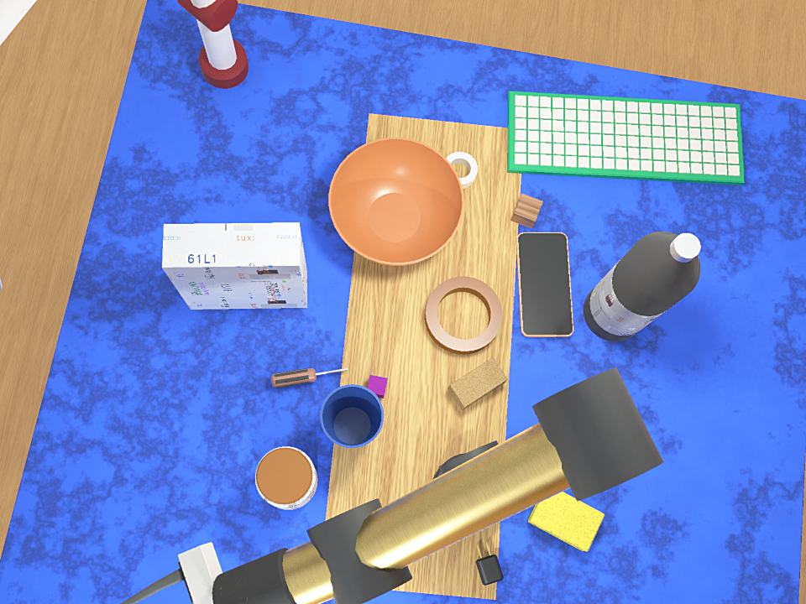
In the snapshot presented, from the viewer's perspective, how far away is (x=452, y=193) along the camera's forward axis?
4.379 feet

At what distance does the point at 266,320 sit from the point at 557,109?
0.539 m

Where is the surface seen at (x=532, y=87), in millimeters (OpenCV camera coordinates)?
(200, -331, 1439)

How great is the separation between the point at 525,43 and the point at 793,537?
1.461m

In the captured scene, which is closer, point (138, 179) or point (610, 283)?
point (610, 283)

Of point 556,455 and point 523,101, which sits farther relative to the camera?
point 523,101

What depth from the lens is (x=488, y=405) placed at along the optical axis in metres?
1.309

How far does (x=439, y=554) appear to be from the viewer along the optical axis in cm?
125.5

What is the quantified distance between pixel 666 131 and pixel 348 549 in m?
0.848

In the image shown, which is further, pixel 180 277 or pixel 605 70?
pixel 605 70

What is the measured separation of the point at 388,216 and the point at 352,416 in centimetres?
29.8

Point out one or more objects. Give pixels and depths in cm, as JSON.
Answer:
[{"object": "keyboard", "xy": [625, 138], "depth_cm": 140.5}, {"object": "screwdriver", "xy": [297, 377], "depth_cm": 128.5}]

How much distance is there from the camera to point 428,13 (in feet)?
7.727

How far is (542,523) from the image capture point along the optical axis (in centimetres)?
124.3

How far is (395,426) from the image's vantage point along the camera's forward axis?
1.295 meters

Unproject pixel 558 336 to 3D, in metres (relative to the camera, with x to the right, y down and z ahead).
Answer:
(0.223, 0.050, 1.334)

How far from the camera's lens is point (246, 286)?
1.215m

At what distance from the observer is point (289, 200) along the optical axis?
1372 mm
